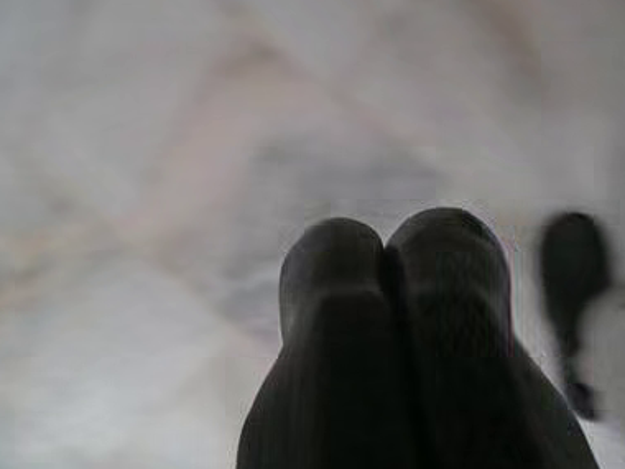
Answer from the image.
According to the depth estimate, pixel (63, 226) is 0.709 m from the camera.
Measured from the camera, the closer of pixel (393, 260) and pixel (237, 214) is pixel (393, 260).
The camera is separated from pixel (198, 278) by 0.682 m.
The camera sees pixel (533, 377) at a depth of 0.066 m.
